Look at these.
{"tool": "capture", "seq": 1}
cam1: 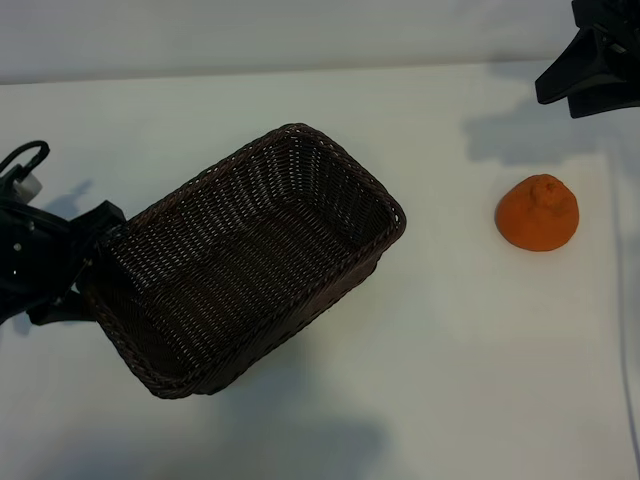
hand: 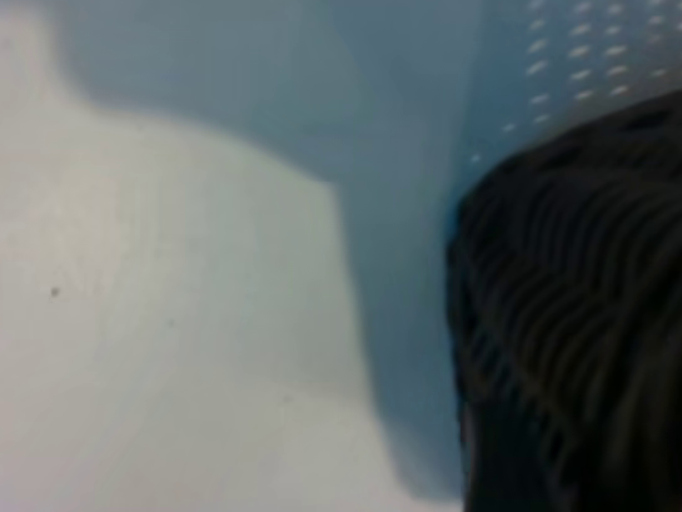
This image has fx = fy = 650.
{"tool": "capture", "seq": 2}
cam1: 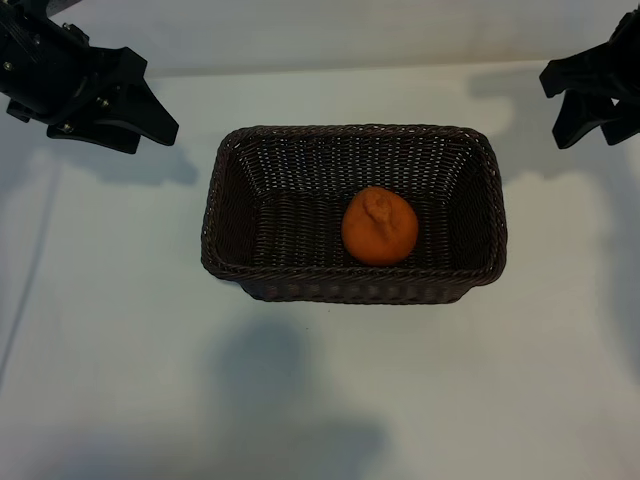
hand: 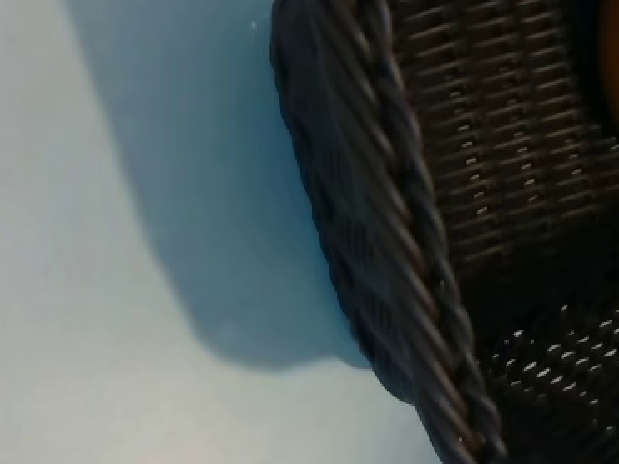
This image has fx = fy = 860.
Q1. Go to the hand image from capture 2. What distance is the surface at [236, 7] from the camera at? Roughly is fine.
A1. 29 cm

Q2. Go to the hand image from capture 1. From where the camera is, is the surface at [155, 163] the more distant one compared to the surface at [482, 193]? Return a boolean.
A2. false

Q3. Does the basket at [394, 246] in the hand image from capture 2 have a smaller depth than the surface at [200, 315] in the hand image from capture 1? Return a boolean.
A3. false

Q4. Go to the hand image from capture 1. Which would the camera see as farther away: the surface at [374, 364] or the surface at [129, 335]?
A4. the surface at [374, 364]

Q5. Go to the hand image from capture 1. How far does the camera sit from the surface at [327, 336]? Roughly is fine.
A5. 20 cm

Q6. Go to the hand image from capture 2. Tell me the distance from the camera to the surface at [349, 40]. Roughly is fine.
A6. 20 cm

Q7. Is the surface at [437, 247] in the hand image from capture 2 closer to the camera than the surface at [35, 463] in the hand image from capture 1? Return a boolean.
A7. false

